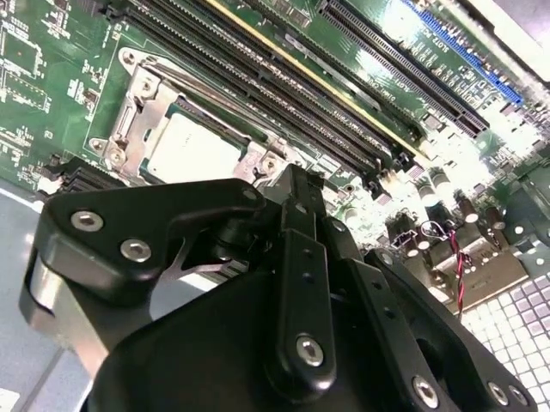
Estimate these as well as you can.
Relative to point x=103, y=246, how far back does point x=349, y=154 sit?
[A] 19.6 cm
[B] 10.1 cm
Answer: [B] 10.1 cm
In this picture, how far from the camera is point x=299, y=142?
[A] 56.6 cm
[B] 17.1 cm
[C] 9.4 cm
[D] 31.1 cm
Answer: [B] 17.1 cm
Find the distance between point x=513, y=194 and the camera.
[A] 76.8 cm
[B] 17.6 cm
[C] 36.7 cm
Answer: [B] 17.6 cm
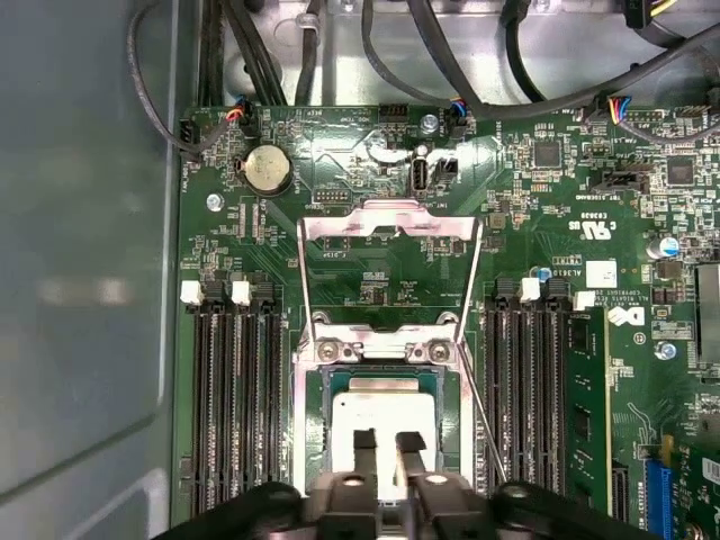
Relative to point x=88, y=205, how far back does point x=511, y=51 sit?
[A] 6.6 cm
[B] 3.6 cm
Answer: [A] 6.6 cm
In this picture, how far from the camera is point x=376, y=80?
[A] 21.3 cm
[B] 33.3 cm
[C] 8.8 cm
[D] 13.7 cm
Answer: [A] 21.3 cm
Find the distance between point x=236, y=260 and the camera.
[A] 12.8 cm
[B] 19.5 cm
Answer: [B] 19.5 cm
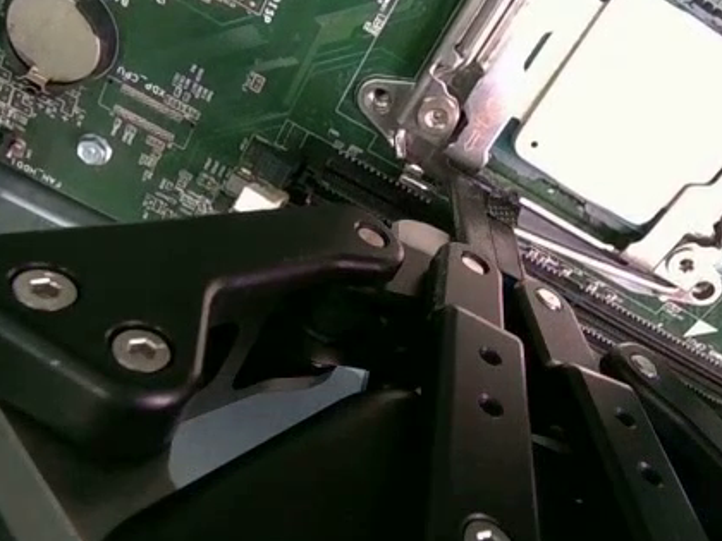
Relative to point x=47, y=524, how far back does point x=14, y=114 sit?
[A] 14.8 cm
[B] 6.5 cm
[C] 9.8 cm
Answer: [C] 9.8 cm
In this picture, how far from the camera is point x=721, y=291?
[A] 16.3 cm
[B] 24.1 cm
Answer: [A] 16.3 cm
Find the distance between point x=691, y=172 and the camera.
[A] 14.4 cm
[B] 22.3 cm
Answer: [A] 14.4 cm
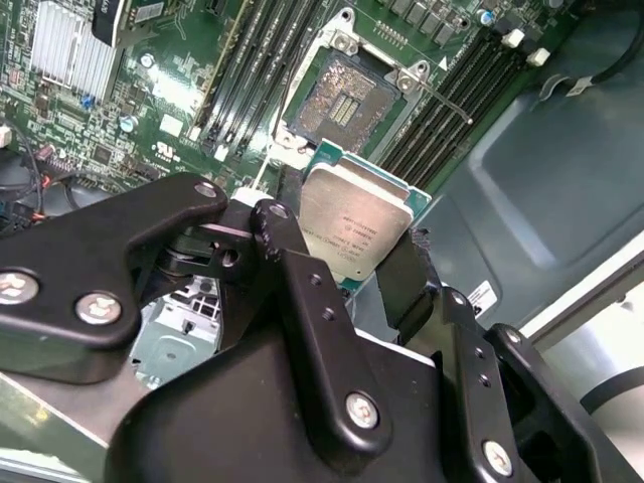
Relative to point x=462, y=466, how far back does point x=126, y=195 sit?
Answer: 2.1 cm
In this picture, how far from the camera is point x=269, y=55?
[A] 41.3 cm
[B] 24.1 cm
Answer: [B] 24.1 cm
Find the distance between point x=256, y=209 and the camera.
[A] 22.5 cm
[B] 11.3 cm
Answer: [B] 11.3 cm
